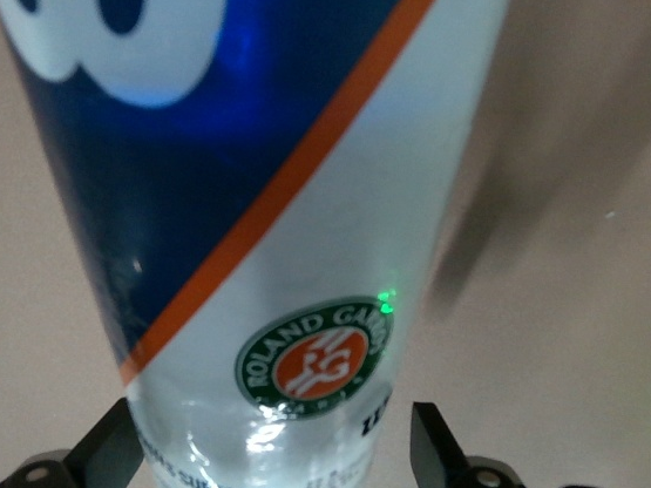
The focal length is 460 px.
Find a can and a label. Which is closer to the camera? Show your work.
Can: pixel (253, 130), depth ≈ 4.9 cm
Label: pixel (309, 361), depth ≈ 7.4 cm
Depths: 4.9 < 7.4
Closer to the camera: can
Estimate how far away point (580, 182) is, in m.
0.130
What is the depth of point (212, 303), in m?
0.065
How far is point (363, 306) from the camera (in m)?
0.071
